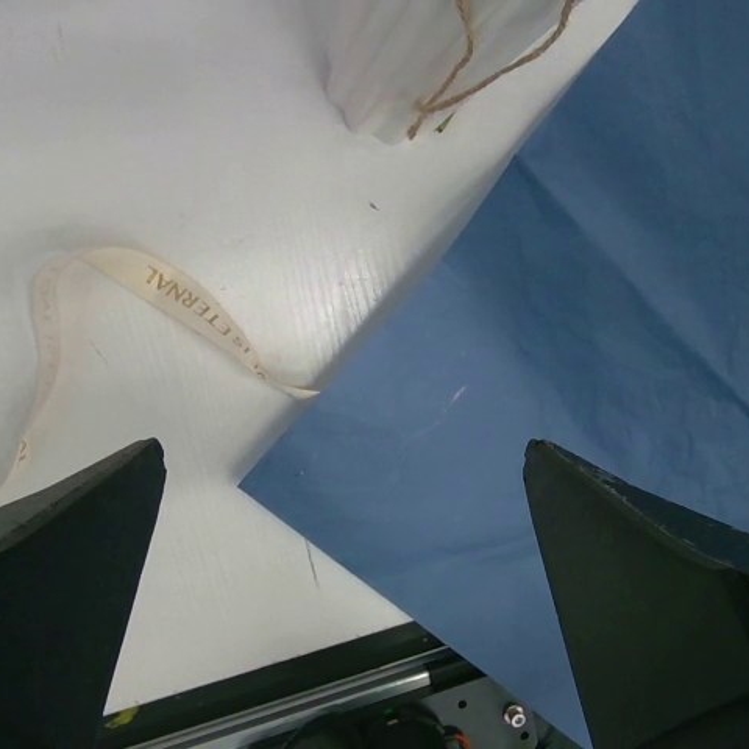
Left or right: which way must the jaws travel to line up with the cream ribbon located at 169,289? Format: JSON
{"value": "left"}

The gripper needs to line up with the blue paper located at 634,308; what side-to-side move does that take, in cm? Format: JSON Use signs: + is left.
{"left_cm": -19.5}

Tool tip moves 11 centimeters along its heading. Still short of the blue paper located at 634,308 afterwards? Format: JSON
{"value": true}

